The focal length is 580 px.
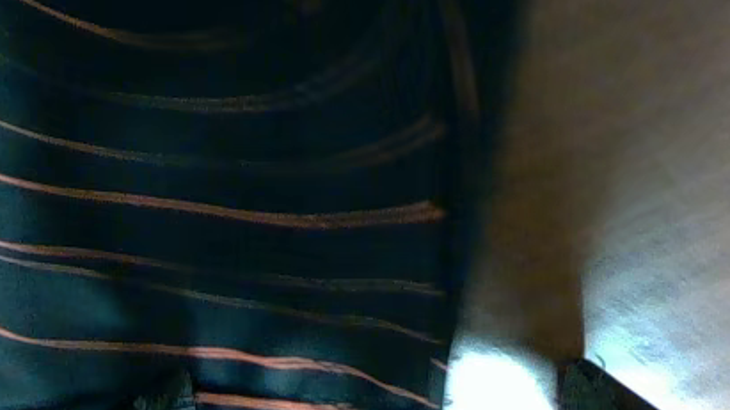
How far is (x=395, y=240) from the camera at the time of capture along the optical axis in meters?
0.089

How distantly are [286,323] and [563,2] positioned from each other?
6.4 centimetres

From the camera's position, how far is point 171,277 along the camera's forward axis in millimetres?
95

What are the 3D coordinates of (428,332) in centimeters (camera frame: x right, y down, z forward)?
(1.1, 2.1, 9.5)

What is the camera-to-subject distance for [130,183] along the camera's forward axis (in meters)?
0.089

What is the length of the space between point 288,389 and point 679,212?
0.069 metres

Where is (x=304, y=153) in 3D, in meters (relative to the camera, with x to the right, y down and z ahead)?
(-0.009, -0.008, 0.085)

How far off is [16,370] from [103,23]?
6.5cm

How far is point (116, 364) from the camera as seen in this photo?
0.102 metres

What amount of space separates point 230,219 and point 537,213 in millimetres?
47

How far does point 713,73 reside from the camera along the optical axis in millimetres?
77

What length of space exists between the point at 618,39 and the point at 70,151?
0.081 meters

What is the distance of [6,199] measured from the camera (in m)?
0.091

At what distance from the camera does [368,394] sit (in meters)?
0.100

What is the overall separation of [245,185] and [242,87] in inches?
0.58

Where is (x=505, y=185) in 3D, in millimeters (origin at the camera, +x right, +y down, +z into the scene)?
(21, -3, 85)

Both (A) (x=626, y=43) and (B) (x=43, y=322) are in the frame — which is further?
(B) (x=43, y=322)

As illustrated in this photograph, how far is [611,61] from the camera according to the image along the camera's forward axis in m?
0.078

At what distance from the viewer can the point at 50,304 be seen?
0.098 meters

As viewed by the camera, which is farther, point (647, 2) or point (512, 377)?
point (512, 377)
